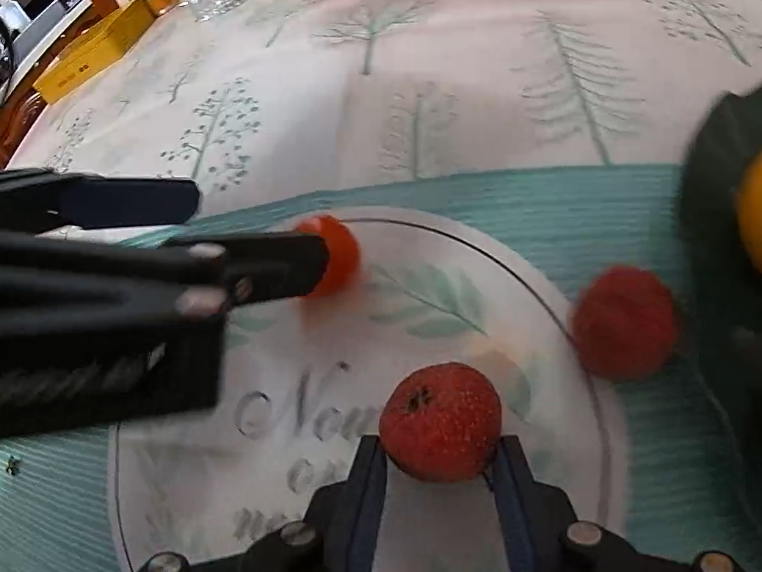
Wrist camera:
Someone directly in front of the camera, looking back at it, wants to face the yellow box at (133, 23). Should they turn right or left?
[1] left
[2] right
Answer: [2] right
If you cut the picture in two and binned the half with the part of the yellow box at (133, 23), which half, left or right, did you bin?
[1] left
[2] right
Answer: [1] left
